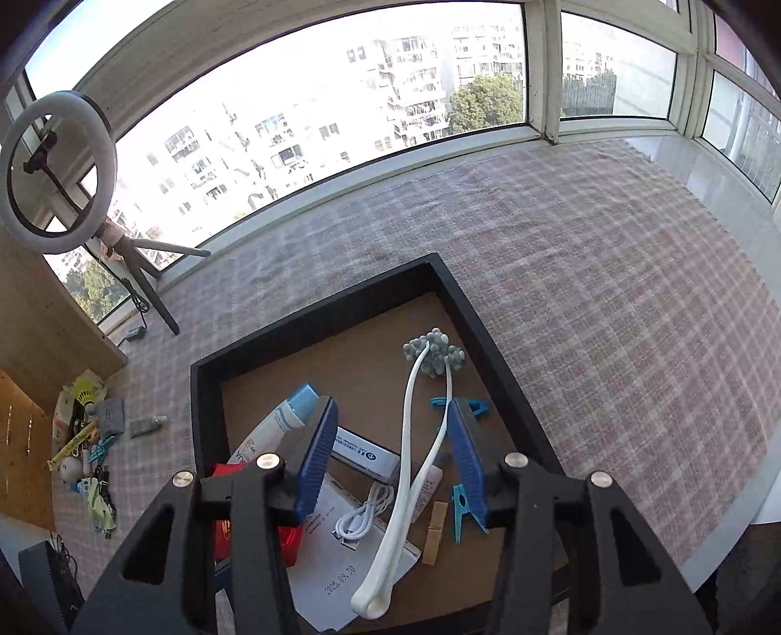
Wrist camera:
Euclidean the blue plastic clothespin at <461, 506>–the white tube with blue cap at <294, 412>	173 millimeters
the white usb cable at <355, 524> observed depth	186 millimeters
